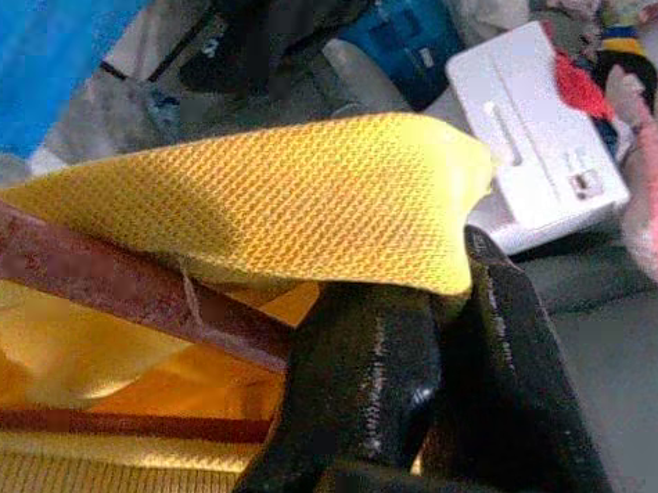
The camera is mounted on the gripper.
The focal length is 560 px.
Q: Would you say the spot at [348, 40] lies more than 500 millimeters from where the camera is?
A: Yes.
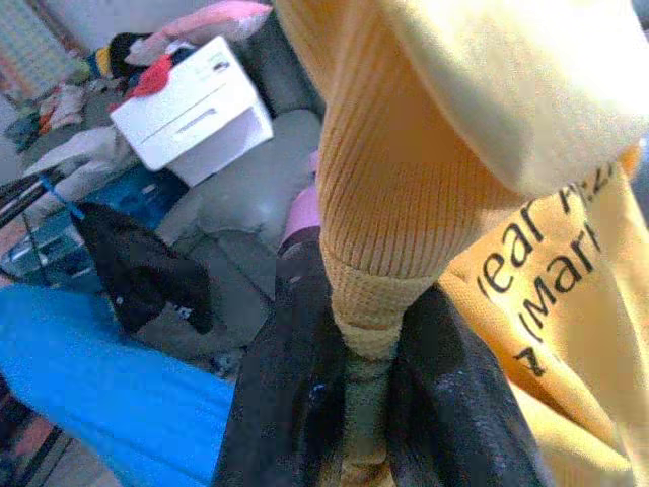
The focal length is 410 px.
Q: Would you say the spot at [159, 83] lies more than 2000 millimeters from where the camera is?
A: No.
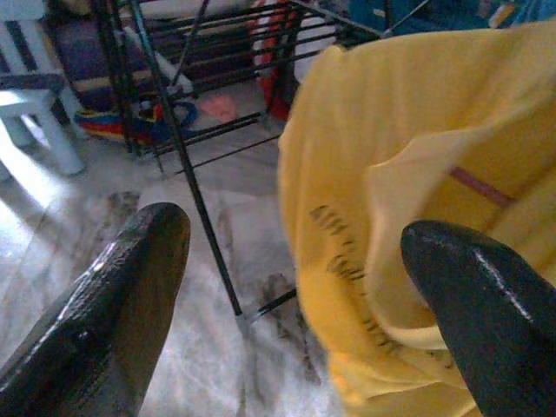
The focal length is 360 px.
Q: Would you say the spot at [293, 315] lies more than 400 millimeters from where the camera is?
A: Yes.
